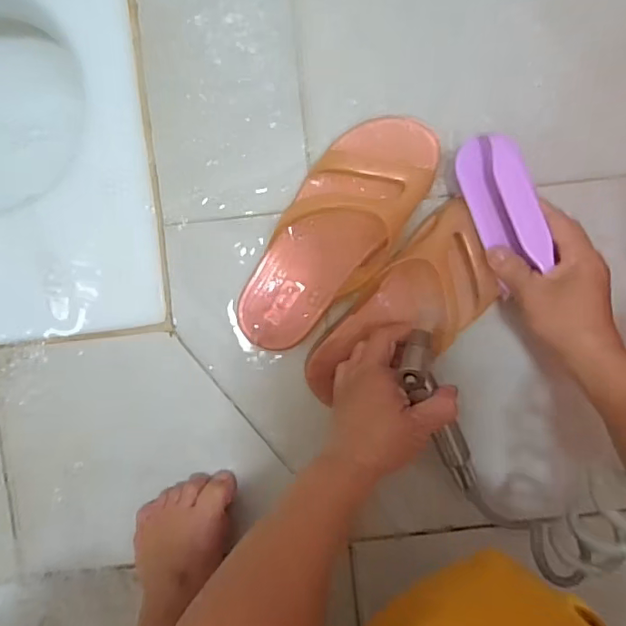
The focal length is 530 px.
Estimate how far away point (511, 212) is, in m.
0.389
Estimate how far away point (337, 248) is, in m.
0.432
